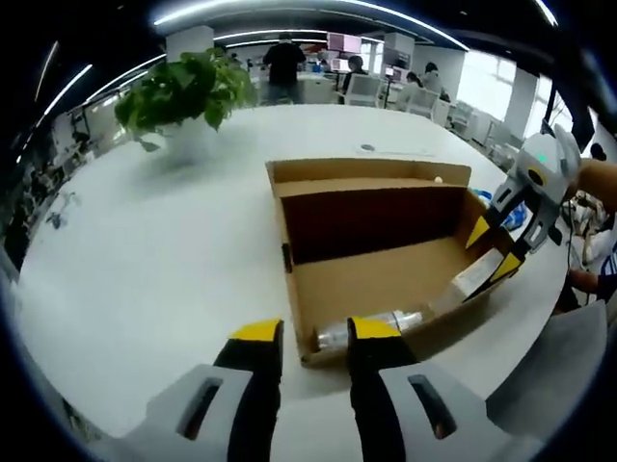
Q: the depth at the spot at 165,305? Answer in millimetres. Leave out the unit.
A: 193
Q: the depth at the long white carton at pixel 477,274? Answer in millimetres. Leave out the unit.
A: 172
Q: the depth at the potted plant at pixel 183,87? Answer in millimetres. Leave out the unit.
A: 244
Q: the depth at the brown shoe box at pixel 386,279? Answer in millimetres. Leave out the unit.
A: 240
